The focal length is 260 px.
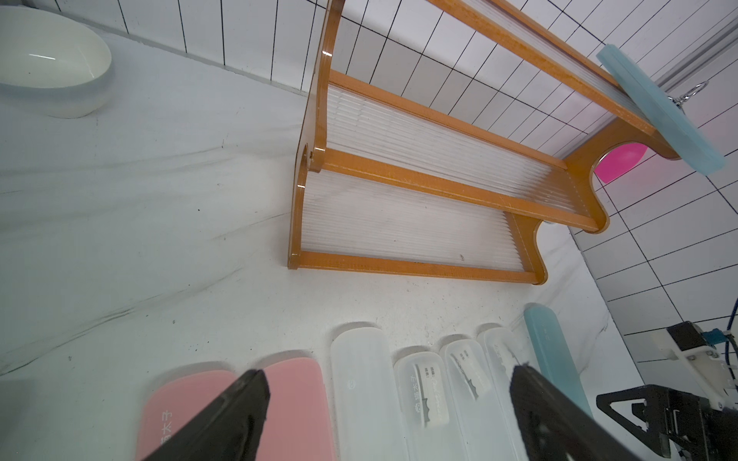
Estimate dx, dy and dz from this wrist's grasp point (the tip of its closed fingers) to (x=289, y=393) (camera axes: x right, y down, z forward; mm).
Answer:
(-94, 107, 173)

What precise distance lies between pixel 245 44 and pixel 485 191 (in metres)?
0.463

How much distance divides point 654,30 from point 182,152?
87.3 cm

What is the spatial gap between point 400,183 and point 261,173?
226 mm

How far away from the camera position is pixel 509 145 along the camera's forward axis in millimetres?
429

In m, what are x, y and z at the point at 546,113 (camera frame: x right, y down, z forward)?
(0.422, -0.281, 0.655)

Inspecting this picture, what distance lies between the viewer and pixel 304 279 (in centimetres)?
34.3

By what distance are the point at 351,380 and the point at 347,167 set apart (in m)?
0.234

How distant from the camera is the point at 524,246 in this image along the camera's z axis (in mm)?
568

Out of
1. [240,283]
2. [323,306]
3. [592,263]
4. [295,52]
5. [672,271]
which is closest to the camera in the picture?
[240,283]

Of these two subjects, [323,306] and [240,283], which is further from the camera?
[323,306]

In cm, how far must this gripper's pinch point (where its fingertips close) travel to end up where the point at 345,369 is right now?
24.7

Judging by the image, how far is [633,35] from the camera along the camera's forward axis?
0.516m

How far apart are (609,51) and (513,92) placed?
244 mm

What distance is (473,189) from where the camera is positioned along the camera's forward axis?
0.330 metres

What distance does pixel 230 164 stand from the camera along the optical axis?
36.9 centimetres

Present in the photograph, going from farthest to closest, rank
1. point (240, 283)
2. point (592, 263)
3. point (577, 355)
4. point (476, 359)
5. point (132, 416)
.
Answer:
point (592, 263)
point (577, 355)
point (476, 359)
point (240, 283)
point (132, 416)

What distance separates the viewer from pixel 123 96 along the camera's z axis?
347 millimetres

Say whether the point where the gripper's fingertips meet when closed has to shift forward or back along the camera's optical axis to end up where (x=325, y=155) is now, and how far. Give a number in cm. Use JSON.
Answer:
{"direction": "forward", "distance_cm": 15.2}

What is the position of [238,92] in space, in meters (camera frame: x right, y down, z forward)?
(-0.238, -0.220, 0.435)

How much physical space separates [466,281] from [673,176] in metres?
0.558

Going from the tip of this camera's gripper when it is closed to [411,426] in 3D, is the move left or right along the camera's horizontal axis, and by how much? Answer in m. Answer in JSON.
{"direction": "right", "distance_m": 0.038}

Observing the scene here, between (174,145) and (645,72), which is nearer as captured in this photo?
(174,145)

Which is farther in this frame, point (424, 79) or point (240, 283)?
point (424, 79)

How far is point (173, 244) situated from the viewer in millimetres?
295

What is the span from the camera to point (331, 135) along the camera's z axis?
0.915 ft

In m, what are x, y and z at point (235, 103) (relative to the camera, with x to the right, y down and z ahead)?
(-0.235, -0.195, 0.421)
